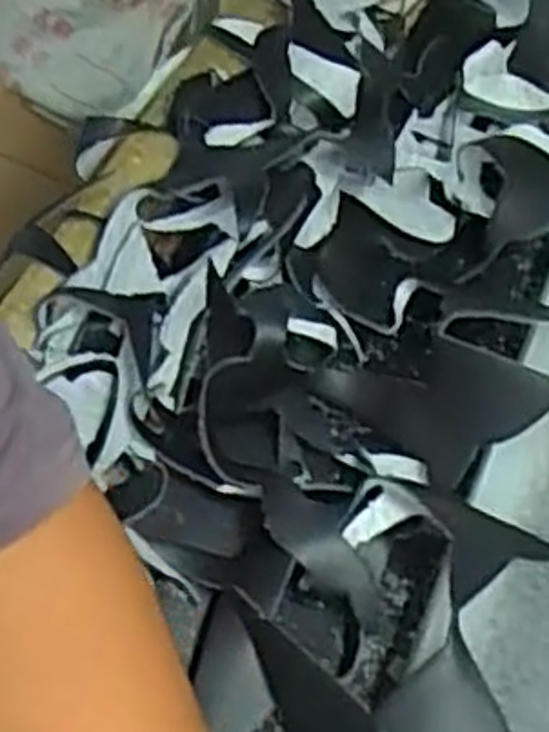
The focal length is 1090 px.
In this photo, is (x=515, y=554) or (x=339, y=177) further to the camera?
(x=339, y=177)

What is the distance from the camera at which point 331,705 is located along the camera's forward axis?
0.445 meters

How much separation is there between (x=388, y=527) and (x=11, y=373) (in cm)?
21.8

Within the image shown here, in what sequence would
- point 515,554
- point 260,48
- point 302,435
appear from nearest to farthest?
point 515,554, point 302,435, point 260,48

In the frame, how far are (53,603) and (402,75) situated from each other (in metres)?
0.442

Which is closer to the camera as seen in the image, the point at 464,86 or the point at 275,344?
the point at 275,344

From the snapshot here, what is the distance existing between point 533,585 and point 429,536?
0.193ft

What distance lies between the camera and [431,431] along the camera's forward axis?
52.8 centimetres

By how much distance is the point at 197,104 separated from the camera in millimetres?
580

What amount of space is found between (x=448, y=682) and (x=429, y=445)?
0.120 metres

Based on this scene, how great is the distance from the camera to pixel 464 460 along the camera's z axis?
0.525 metres

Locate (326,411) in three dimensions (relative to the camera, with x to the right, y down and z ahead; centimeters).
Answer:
(2.6, 2.2, 54.8)

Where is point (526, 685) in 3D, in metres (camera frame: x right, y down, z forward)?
(0.102, 0.129, 0.456)

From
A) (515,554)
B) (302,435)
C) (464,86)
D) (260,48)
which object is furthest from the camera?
(464,86)

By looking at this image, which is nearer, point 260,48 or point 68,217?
point 68,217

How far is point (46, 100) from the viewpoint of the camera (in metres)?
1.744

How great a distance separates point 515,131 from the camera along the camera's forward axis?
0.641 metres

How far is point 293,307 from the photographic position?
0.507 meters

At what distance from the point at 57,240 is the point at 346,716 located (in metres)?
0.252

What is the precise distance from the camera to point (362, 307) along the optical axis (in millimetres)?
588

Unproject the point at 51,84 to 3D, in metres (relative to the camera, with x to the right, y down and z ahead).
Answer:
(-0.363, -0.460, 1.736)

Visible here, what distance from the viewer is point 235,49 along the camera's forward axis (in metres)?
0.603

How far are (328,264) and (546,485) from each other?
6.56 inches
